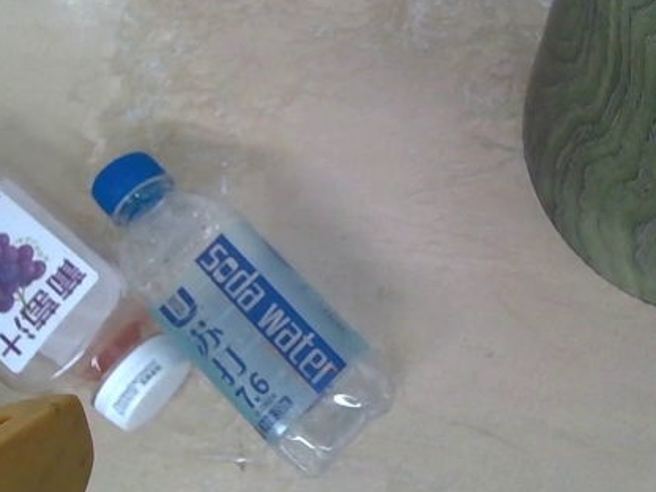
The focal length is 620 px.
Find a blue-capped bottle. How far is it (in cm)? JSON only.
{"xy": [305, 379], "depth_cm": 24.0}
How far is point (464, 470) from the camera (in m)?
0.285
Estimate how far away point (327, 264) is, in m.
0.308
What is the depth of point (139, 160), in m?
0.282
